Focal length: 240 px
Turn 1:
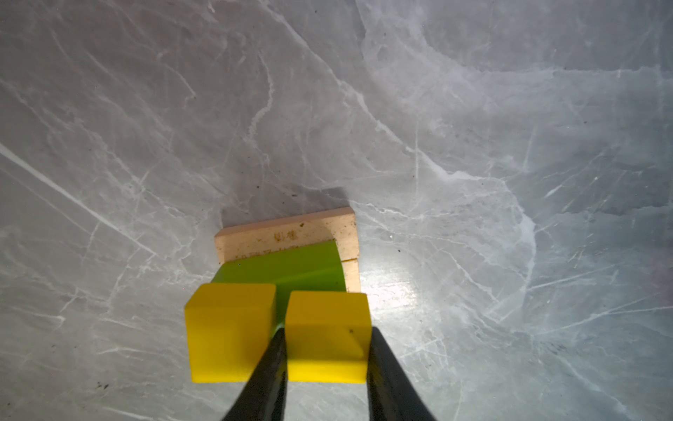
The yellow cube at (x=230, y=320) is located thirty-eight millimetres from the end effector's fingertips.
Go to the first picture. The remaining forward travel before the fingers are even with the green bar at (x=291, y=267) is twenty-three millimetres.
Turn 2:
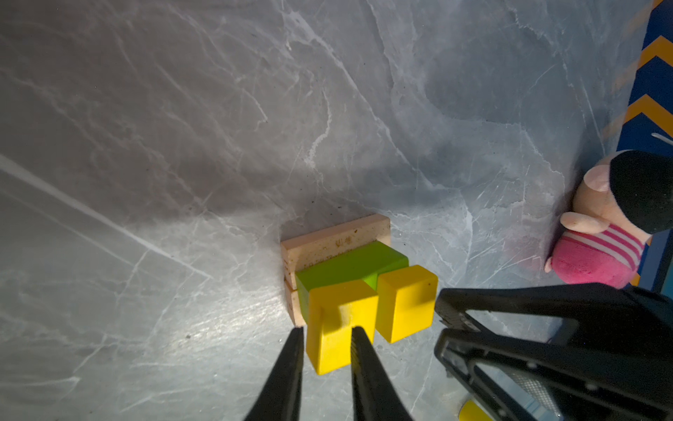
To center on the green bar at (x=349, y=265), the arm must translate right.
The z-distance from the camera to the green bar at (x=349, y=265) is one hundred thirty-seven millimetres.
